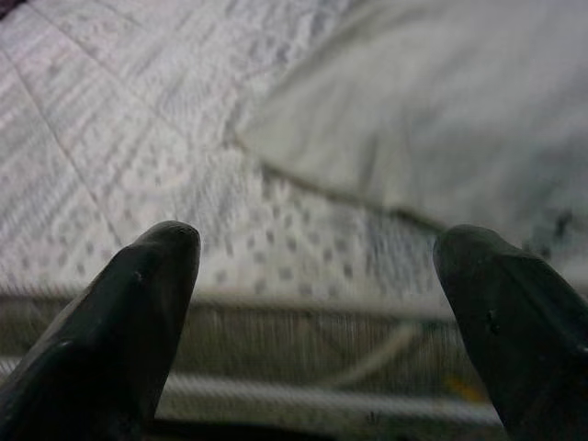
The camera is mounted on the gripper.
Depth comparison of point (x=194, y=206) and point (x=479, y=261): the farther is point (x=194, y=206).
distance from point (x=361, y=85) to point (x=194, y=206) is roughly 15.3 centimeters
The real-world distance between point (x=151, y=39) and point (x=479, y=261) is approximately 60.1 centimeters.
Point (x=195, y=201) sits 29.9 centimeters from the camera.
